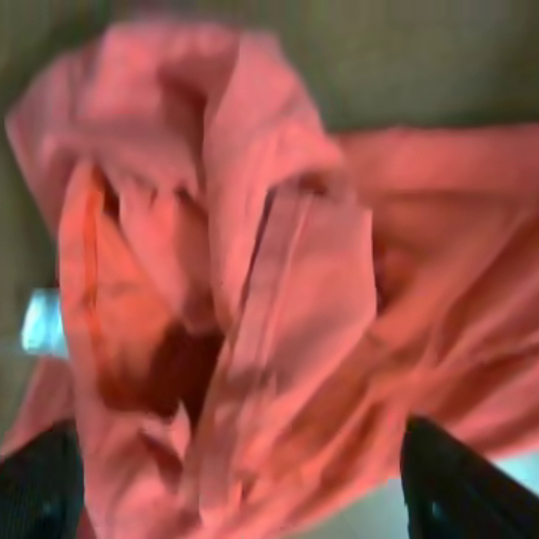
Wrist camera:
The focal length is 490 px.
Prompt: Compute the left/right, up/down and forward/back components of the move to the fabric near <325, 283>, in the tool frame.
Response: right by 4.0 cm, down by 4.2 cm, forward by 14.7 cm

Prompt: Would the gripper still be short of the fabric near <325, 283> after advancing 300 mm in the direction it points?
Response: no

